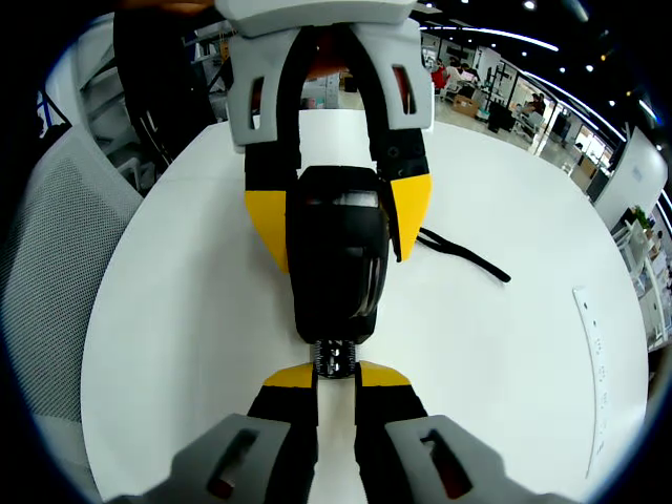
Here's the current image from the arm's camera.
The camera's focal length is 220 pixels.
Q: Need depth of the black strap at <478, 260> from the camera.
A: roughly 16.9 cm
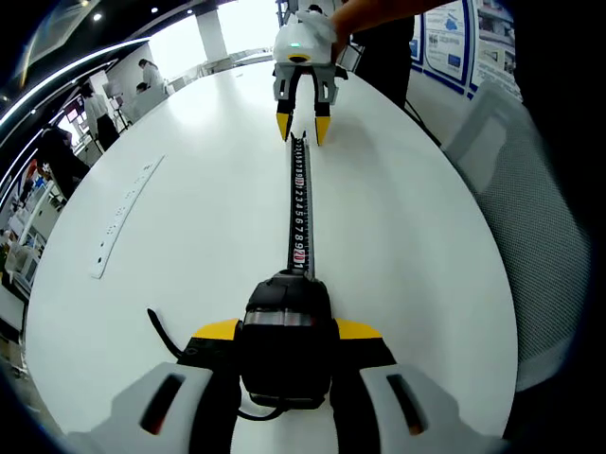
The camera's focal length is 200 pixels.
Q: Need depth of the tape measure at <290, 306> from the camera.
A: roughly 8.4 cm
